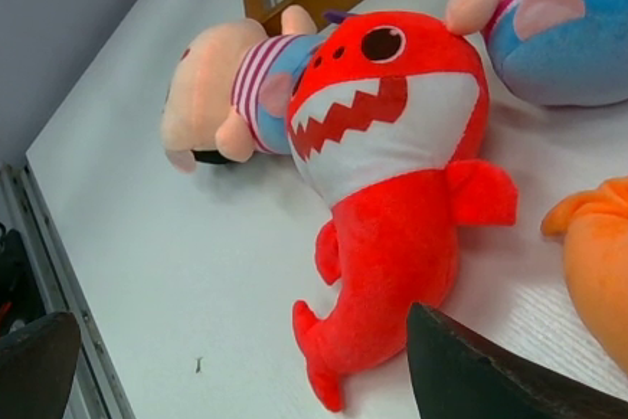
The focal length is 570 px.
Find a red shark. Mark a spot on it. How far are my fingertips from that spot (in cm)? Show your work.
Where the fingertips would meet: at (240, 320), depth ≈ 14.9 cm
Red shark: at (388, 115), depth ≈ 28.2 cm
Forward = object depth − fingertip depth = 28.2 − 14.9 = 13.3 cm
Right of the fingertips ≈ 6.8 cm
Down from the fingertips ≈ -8.4 cm
Straight-line distance = √(forward² + right² + down²) = √(13.3² + 6.8² + (-8.4)²) = 17.1 cm
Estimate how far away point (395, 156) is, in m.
0.280
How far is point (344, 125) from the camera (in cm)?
28.9
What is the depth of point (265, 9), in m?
0.542
